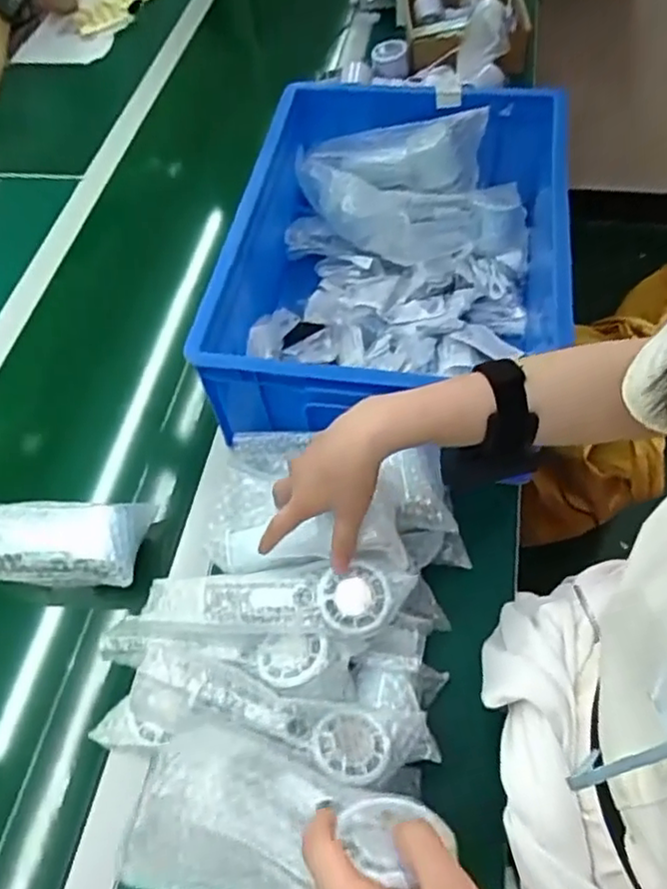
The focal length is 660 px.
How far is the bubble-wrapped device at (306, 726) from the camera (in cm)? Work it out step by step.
Edge pixels: (130, 703), (435, 742)
Actual span ≈ 22.3 cm
Span in pixels = √((435 - 130)² + (742 - 703)²) = 307 px
Distance from the camera = focal length × actual span / span in pixels = 660 × 22.3 / 307 = 47.9 cm
